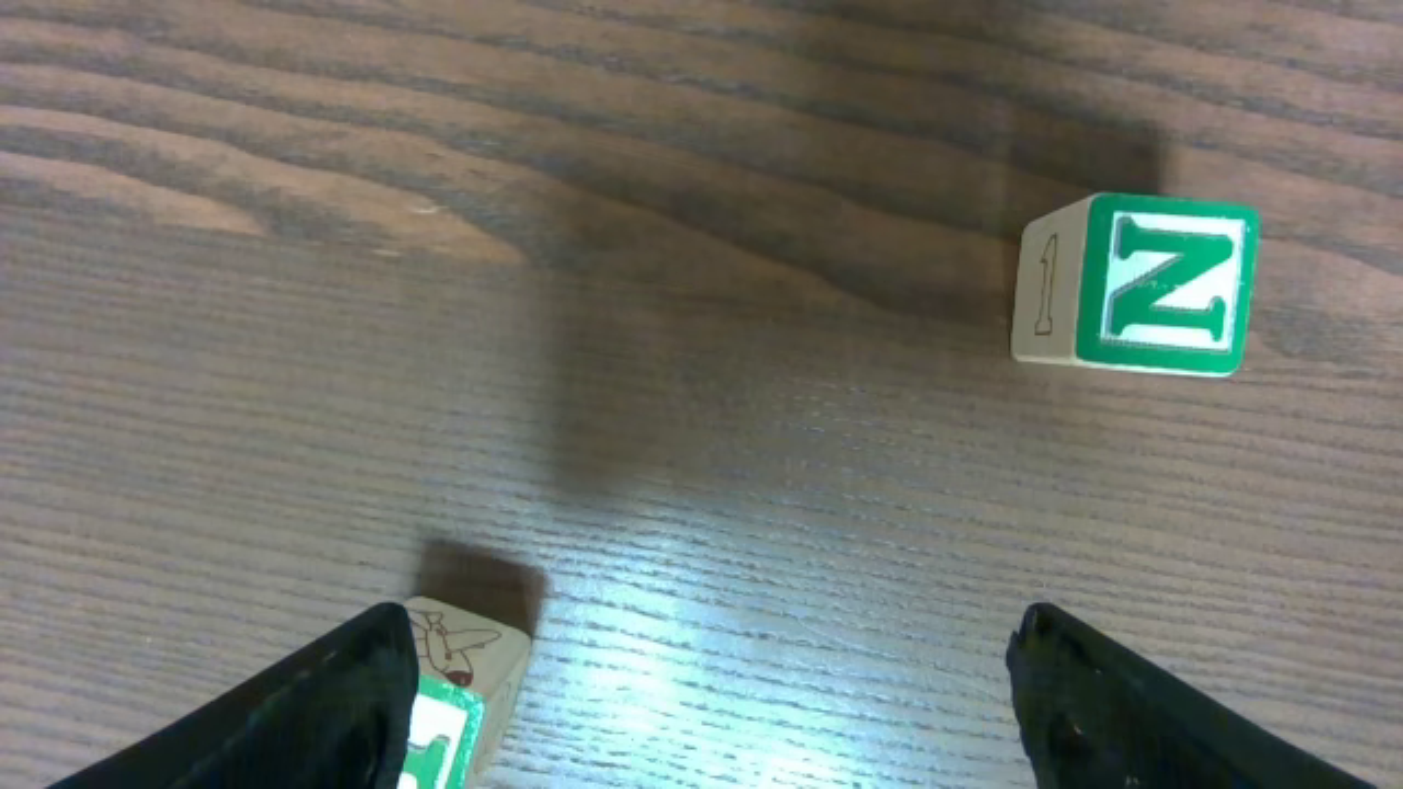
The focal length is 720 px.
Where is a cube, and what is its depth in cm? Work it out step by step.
Location: (1136, 264)
Endpoints: (1127, 368), (1144, 198)
Apparent span = sqrt((1144 - 1127)^2 + (368 - 198)^2) = 171 px
True span: about 2.9 cm
Distance from the camera = focal length * true span / apparent span = 720 * 2.9 / 171 = 12.2 cm
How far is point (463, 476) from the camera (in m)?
0.16
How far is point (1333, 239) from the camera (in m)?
0.15
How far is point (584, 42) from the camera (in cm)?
15.3
